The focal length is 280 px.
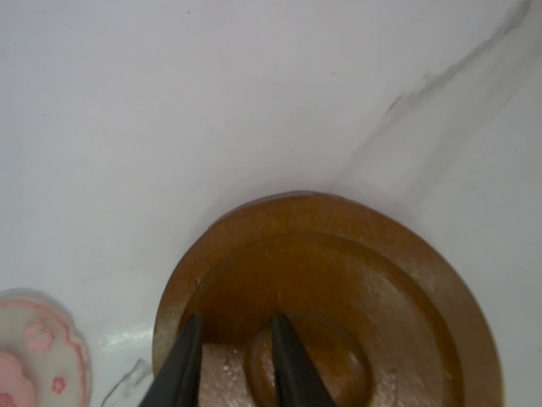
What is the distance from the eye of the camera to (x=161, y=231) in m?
0.105

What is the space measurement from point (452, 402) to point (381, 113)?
0.273 ft

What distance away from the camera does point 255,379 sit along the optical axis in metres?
0.097

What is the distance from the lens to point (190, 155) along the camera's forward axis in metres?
0.101

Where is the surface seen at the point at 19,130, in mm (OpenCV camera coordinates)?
(-109, -29, 104)

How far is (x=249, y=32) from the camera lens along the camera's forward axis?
9.4 centimetres

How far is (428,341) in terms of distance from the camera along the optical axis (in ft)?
0.302

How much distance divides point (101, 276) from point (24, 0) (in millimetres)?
115

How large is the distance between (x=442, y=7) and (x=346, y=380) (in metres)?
0.115

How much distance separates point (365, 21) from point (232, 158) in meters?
0.062

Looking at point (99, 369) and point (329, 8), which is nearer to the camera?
point (329, 8)

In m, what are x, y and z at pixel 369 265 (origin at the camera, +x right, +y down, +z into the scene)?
(0.029, 0.017, 0.090)

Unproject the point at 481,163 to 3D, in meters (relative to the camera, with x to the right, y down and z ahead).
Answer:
(0.065, -0.012, 0.096)

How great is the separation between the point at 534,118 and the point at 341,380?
96 millimetres

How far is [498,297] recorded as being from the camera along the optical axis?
100 millimetres

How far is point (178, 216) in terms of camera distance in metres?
0.104

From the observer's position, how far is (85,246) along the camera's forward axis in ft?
0.356

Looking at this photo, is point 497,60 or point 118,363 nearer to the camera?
point 497,60

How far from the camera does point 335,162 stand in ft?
0.322

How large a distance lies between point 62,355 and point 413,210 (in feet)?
0.492
